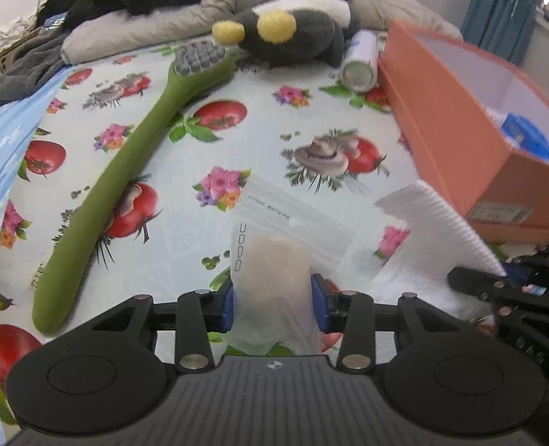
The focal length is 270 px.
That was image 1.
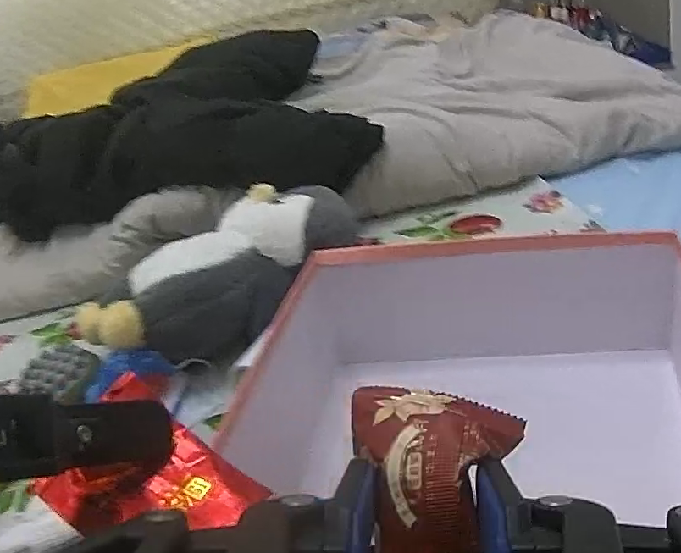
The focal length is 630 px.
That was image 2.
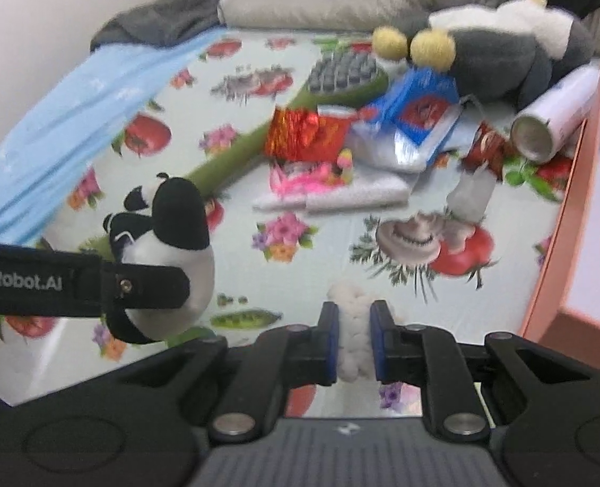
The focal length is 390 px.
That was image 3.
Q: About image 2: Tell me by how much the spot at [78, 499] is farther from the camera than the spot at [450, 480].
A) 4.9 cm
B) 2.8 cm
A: A
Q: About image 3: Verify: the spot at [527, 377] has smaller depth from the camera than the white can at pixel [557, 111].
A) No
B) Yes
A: B
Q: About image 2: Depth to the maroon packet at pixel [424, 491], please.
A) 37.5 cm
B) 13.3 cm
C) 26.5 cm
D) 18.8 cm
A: B
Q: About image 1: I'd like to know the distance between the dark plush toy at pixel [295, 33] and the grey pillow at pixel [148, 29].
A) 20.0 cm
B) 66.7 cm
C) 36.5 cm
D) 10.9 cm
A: C
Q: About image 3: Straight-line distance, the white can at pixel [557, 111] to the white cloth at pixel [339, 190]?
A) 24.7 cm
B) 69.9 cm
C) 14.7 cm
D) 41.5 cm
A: A
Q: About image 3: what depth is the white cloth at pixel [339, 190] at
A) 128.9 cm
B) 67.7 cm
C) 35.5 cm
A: C
